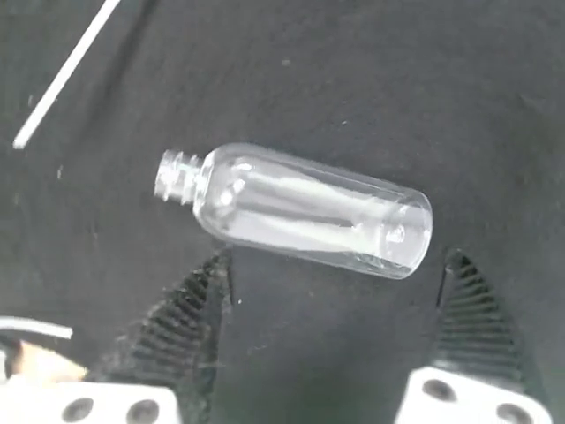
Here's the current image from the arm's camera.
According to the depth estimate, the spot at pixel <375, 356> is 22.9 centimetres from the camera.
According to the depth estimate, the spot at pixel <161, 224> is 18.8 centimetres from the camera.
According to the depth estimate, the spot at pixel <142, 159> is 17.7 centimetres from the camera.
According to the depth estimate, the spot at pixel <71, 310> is 19.8 centimetres from the camera.
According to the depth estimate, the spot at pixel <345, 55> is 17.3 centimetres from the camera.
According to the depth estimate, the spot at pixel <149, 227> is 18.8 centimetres from the camera.
